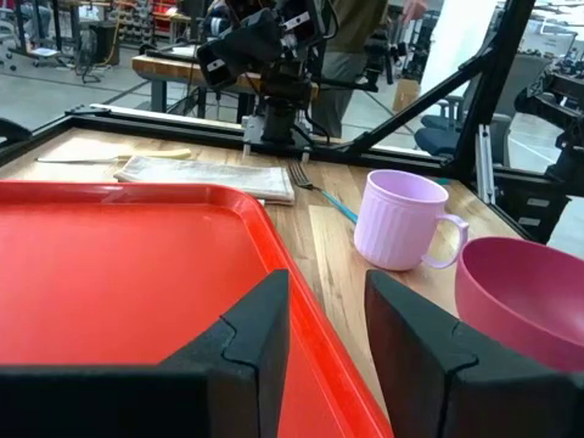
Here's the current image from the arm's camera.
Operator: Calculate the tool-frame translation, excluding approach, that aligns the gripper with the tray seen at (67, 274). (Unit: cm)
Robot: 21.3 to the left, 10.6 down
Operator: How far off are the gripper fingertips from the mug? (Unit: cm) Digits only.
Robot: 30.5
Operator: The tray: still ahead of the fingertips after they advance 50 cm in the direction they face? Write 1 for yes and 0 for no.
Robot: 0
